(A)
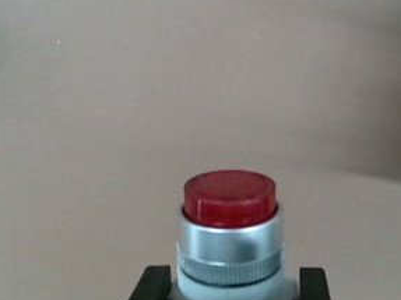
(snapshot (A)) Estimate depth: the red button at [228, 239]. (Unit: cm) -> 13.0 cm
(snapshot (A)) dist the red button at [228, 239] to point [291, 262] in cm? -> 39.0 cm
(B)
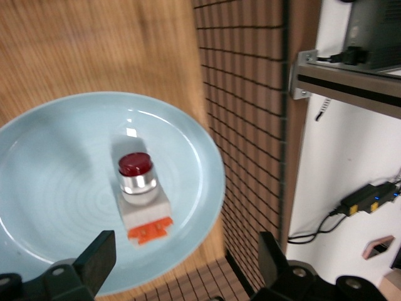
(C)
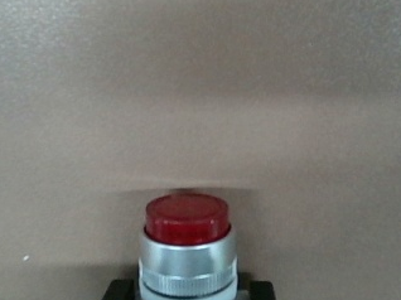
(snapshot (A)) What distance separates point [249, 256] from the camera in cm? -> 13.1 cm
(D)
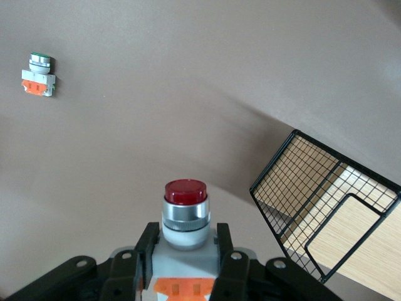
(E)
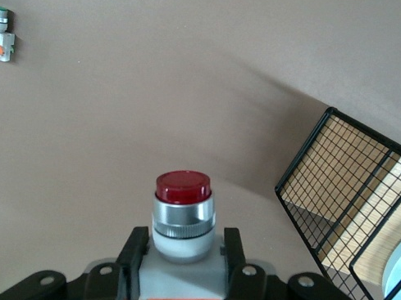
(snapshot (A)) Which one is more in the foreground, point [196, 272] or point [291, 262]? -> Point [196, 272]
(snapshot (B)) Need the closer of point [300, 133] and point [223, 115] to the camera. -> Point [223, 115]
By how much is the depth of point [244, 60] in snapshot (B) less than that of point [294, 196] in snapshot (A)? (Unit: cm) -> 34.5 cm
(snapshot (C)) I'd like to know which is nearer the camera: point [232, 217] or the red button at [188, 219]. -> The red button at [188, 219]
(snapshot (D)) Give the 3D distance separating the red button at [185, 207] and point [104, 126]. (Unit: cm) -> 36.6 cm
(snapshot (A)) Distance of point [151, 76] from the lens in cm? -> 44.1 cm
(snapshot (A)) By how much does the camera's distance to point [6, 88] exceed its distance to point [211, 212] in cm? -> 31.8 cm
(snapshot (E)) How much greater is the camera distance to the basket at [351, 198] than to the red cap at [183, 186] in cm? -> 22.9 cm
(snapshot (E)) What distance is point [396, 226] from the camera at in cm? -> 35.5 cm
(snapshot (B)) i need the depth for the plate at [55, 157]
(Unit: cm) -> 16.7 cm
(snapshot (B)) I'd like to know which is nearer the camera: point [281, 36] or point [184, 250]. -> Point [281, 36]
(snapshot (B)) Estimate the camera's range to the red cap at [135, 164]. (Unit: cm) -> 17.5 cm
